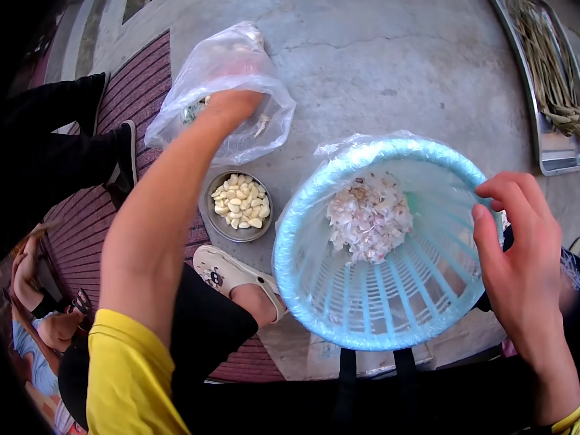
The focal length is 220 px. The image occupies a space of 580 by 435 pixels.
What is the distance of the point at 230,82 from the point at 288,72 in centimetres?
18.1

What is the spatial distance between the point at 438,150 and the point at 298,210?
13.0 centimetres

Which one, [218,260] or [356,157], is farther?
[218,260]

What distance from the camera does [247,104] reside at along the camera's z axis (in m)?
0.285

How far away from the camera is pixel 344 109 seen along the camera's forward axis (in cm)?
35.9

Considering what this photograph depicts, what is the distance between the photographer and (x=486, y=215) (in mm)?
118

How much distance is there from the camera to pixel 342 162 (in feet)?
0.536

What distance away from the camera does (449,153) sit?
0.146 m

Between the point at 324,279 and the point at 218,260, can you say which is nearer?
the point at 324,279

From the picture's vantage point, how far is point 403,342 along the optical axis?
0.738 feet

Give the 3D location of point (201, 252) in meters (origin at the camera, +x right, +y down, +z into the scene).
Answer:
(-0.207, 0.079, 0.483)

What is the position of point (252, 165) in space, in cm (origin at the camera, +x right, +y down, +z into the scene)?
(-7.5, -10.3, 42.9)

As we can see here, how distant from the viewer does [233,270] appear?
460mm

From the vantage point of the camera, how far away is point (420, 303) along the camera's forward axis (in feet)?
0.843

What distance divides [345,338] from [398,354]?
14.2 centimetres

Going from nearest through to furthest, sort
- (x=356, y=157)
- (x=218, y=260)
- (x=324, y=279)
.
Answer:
(x=356, y=157) → (x=324, y=279) → (x=218, y=260)

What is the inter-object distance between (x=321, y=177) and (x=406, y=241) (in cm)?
26.8

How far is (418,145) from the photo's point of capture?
0.151 m

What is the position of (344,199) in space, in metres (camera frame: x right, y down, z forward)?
(0.077, -0.026, 0.311)

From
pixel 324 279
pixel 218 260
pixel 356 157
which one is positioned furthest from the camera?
pixel 218 260

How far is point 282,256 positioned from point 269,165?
260mm

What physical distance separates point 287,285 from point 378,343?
14.3 cm
